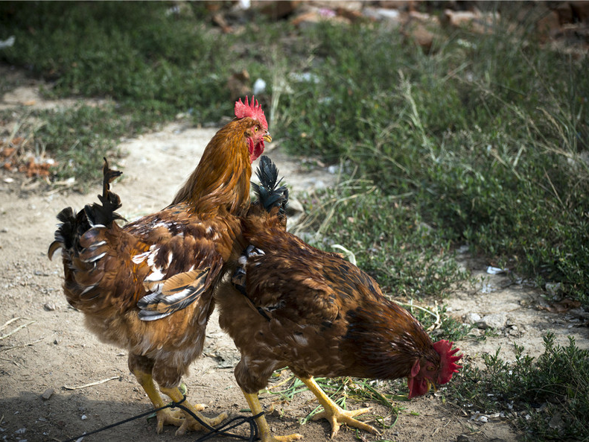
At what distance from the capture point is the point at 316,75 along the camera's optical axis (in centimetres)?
736

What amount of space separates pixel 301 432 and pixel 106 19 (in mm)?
8083

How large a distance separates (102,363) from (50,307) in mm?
839

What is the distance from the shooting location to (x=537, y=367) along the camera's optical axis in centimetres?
344

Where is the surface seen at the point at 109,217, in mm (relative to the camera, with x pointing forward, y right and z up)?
(2628, -969, 19)

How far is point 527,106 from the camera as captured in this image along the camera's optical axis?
594 centimetres

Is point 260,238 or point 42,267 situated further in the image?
point 42,267

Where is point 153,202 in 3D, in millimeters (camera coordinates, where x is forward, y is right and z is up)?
(5460, -1538, 202)

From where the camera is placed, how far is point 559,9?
880cm

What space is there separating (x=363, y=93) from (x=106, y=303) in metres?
4.85

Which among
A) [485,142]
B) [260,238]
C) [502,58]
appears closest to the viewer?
[260,238]

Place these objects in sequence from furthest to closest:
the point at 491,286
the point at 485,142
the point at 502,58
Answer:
the point at 502,58 → the point at 485,142 → the point at 491,286

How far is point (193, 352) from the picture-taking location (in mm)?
3107

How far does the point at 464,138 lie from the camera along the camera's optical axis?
5712 mm

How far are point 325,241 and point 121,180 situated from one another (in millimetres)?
2585

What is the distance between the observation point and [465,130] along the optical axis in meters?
5.71

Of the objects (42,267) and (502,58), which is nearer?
(42,267)

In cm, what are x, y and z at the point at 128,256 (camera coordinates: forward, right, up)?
(277, -92, -20)

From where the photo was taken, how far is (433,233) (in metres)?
4.85

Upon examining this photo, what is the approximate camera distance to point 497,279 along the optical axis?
14.5ft

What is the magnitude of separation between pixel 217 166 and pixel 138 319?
1123mm

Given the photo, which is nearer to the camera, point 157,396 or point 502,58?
point 157,396

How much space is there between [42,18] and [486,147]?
7.64 m
